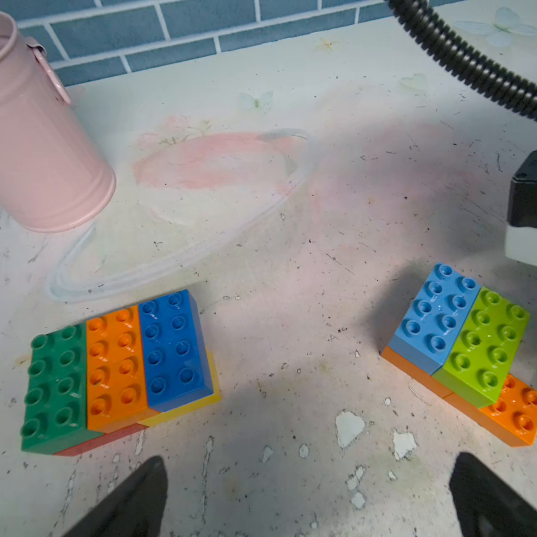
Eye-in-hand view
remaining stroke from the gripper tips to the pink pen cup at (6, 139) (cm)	16.7
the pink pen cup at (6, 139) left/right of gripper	left
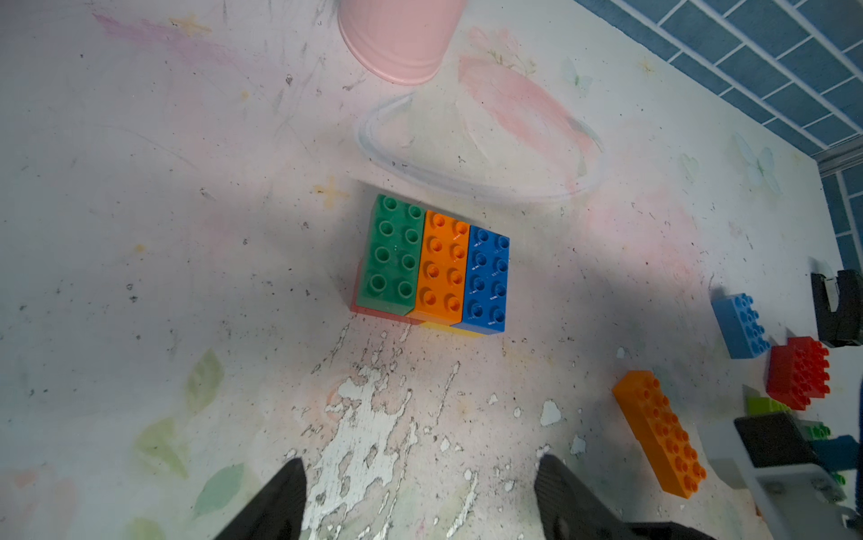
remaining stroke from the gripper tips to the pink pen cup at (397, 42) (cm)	21.5
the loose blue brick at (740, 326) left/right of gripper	right
